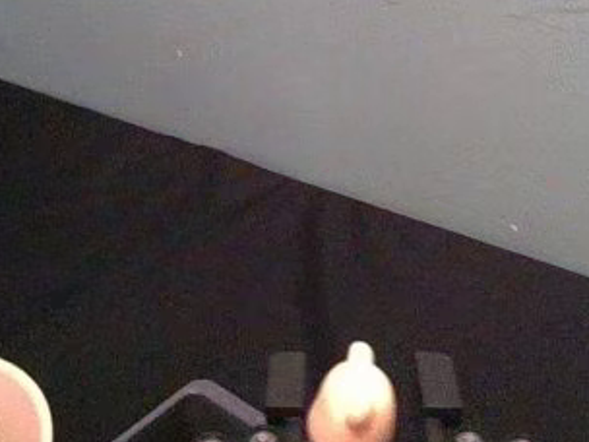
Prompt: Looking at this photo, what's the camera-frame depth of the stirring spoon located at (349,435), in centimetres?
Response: 13.6 centimetres

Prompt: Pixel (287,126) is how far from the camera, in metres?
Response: 0.552 metres

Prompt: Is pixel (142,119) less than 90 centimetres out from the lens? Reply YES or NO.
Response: YES

